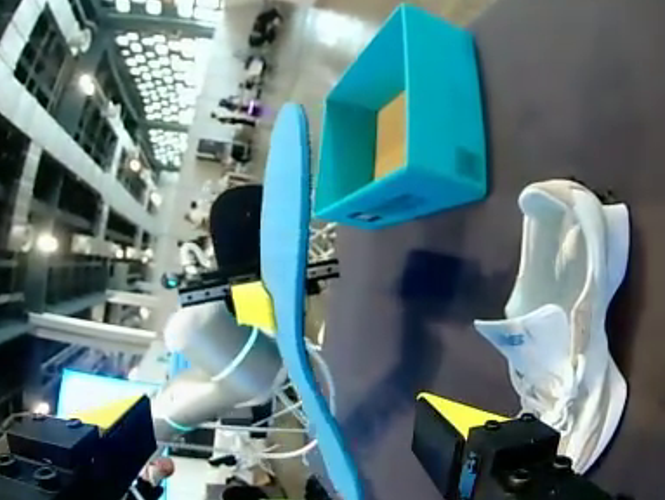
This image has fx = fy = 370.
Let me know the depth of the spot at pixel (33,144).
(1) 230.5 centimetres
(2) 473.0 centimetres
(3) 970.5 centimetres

2

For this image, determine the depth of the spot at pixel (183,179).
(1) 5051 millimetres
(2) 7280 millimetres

2

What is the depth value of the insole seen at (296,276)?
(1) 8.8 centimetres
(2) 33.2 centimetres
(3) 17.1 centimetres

3

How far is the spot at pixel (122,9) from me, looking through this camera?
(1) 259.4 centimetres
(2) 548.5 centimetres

2

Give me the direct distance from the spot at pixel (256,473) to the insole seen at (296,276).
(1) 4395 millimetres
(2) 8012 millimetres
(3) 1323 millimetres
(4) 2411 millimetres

1

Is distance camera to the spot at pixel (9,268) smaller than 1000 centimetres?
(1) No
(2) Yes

2

